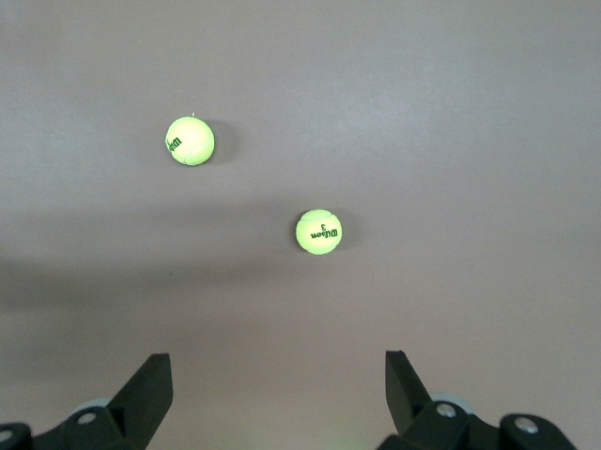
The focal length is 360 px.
Q: Give an estimate of the distance between point (292, 20) and point (145, 197). Report lengths in cm. Just the number.
A: 35.1
Q: Which is closer: point (233, 416), point (292, 20)?
A: point (292, 20)
Q: What distance is point (273, 421) from the camera at in cm? Just the number.
A: 65.2
Q: Estimate how far point (273, 421) lies from point (271, 285) in the physical scene. Report lengths in cm. Just the number.
A: 26.0
Q: Report the depth value at point (257, 179). Report lengths in cm. Just the number.
A: 57.0
Q: Need depth of point (271, 285) from the camera. Report lengths in cm. Just the number.
A: 60.3
